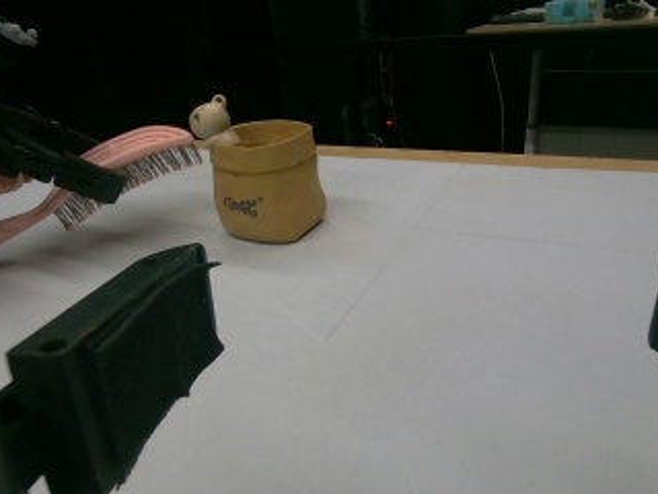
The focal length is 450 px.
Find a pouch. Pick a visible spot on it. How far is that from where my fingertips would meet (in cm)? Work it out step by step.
Where the fingertips would meet: at (429, 273), depth ≈ 11.2 cm
Pouch: at (266, 180), depth ≈ 31.1 cm
Forward = object depth - fingertip depth = 31.1 - 11.2 = 19.9 cm
Right of the fingertips ≈ -9.8 cm
Down from the fingertips ≈ -5.3 cm
Straight-line distance = sqrt(forward^2 + right^2 + down^2) = sqrt(19.9^2 + (-9.8)^2 + (-5.3)^2) = 22.8 cm
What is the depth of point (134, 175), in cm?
33.8
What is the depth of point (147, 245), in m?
0.355
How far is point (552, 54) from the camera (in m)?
1.565
